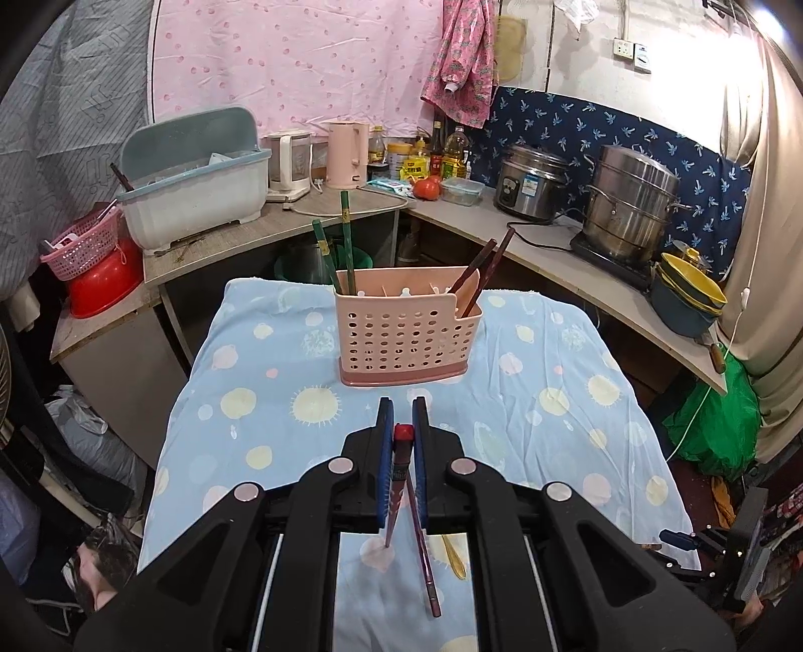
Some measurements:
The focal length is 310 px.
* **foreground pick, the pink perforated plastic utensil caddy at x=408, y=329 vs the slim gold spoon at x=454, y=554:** The slim gold spoon.
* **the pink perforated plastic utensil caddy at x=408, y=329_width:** 17.8 cm.
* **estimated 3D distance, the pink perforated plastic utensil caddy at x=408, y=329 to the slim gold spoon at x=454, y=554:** 26.1 cm.
